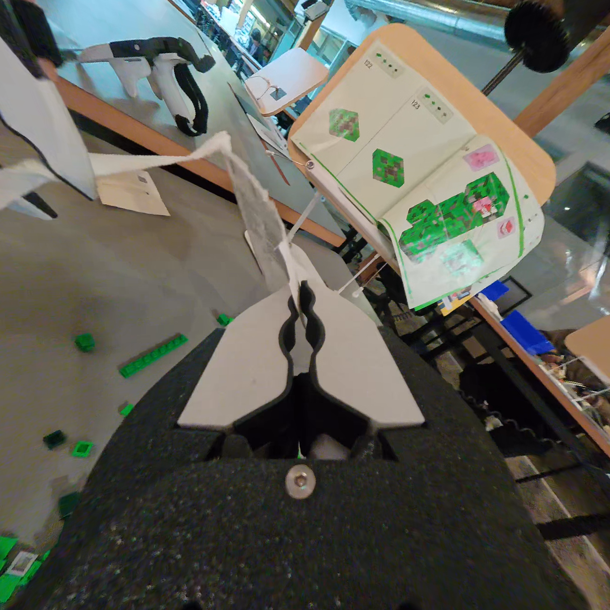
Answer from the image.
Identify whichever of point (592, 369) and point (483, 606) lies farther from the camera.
Point (592, 369)
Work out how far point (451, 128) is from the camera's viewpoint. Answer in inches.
Around 13.8 in
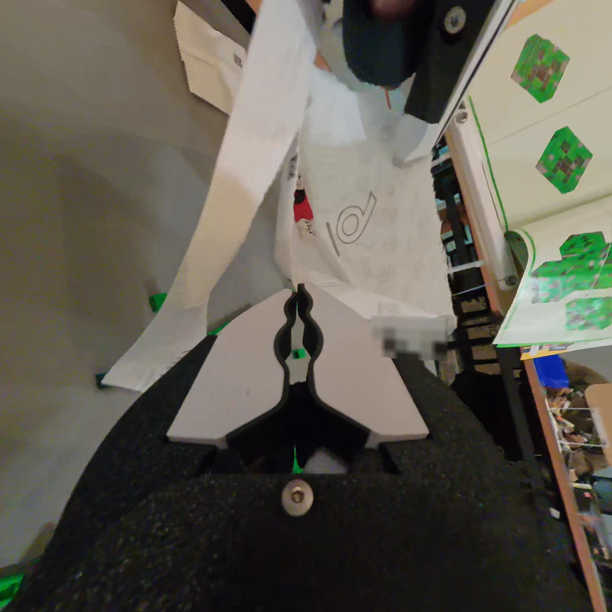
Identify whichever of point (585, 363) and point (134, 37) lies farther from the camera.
Point (585, 363)
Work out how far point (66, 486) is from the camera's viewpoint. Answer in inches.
Around 4.8 in
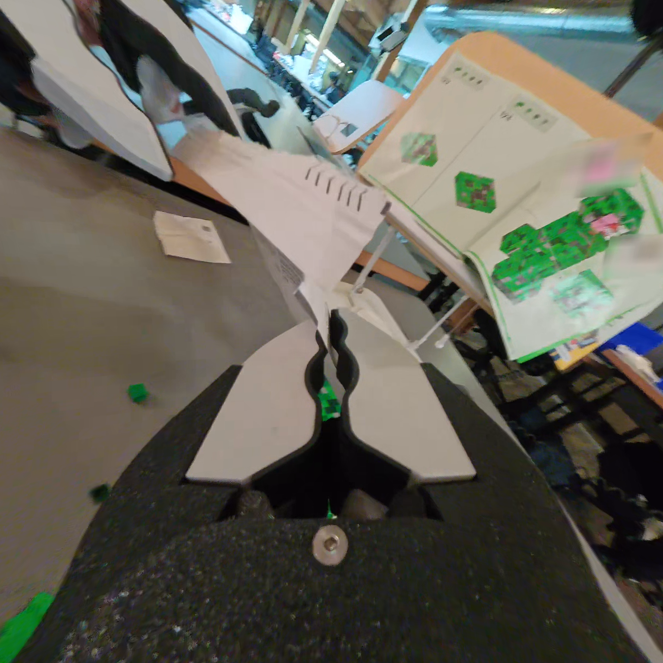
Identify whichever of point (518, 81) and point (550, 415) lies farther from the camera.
Point (550, 415)
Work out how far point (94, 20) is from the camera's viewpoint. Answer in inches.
Around 6.7 in
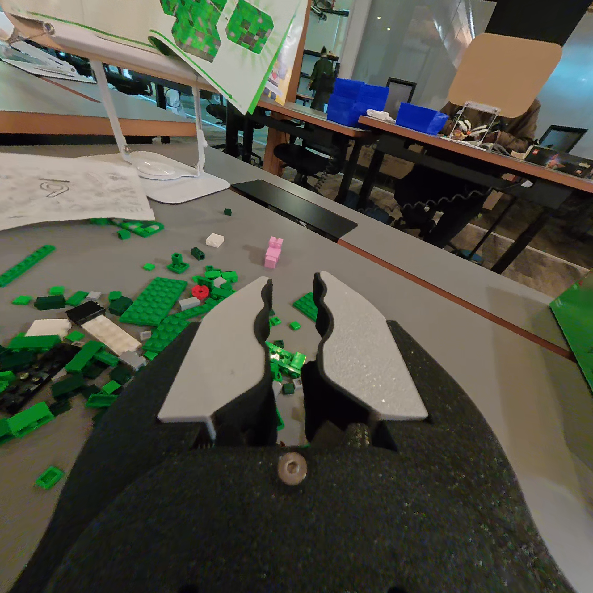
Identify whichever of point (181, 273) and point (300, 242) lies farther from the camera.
Point (300, 242)
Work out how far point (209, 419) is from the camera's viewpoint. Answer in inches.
Around 2.5 in
